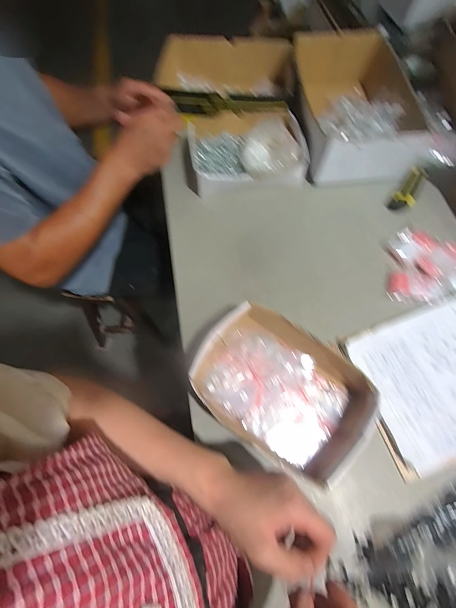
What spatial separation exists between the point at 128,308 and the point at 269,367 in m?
0.971

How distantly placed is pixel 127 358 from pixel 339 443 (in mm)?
1057

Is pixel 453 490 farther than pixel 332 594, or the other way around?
pixel 453 490

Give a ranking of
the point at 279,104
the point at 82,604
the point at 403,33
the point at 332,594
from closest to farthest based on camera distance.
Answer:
the point at 82,604, the point at 332,594, the point at 279,104, the point at 403,33

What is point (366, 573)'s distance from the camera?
37.6 cm

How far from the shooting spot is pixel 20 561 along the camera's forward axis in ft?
0.498

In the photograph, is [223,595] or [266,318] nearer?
[223,595]

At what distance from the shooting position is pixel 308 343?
0.451 meters

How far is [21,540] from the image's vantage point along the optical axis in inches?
6.15

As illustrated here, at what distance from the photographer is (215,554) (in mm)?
301

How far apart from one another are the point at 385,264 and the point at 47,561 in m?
0.610

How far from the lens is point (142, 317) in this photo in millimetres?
1268

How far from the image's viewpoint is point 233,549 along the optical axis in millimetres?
322

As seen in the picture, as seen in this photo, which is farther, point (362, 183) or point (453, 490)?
point (362, 183)

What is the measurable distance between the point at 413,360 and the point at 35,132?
0.779 m

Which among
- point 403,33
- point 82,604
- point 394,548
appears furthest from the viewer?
point 403,33

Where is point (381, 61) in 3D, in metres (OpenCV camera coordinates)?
(0.366, -0.577, 0.681)

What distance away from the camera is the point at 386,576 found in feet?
1.206

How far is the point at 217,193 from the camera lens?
58.7 centimetres

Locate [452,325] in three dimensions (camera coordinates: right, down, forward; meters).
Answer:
(0.395, 0.037, 0.505)

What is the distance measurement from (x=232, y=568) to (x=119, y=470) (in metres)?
0.183

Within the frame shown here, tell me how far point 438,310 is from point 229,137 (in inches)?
21.31

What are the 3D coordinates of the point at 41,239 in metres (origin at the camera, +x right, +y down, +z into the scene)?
(-0.308, -0.106, 0.473)
